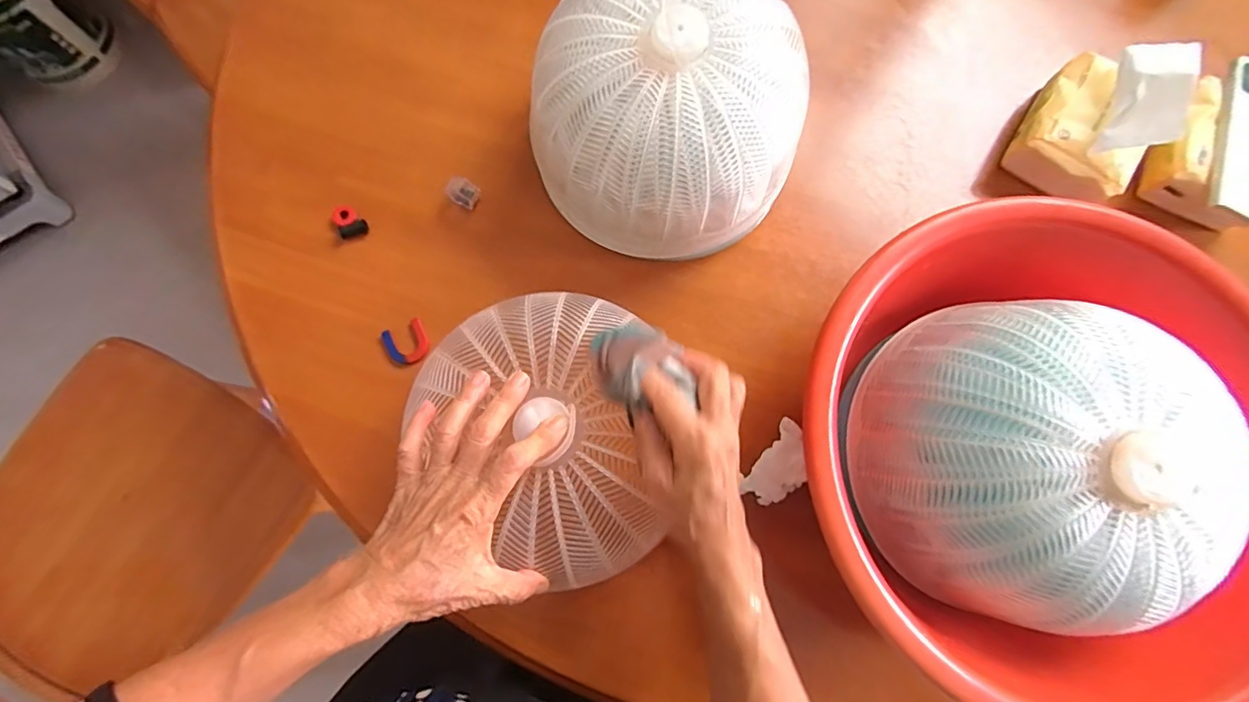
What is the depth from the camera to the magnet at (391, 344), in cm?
49.5
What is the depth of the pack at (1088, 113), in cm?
51.2
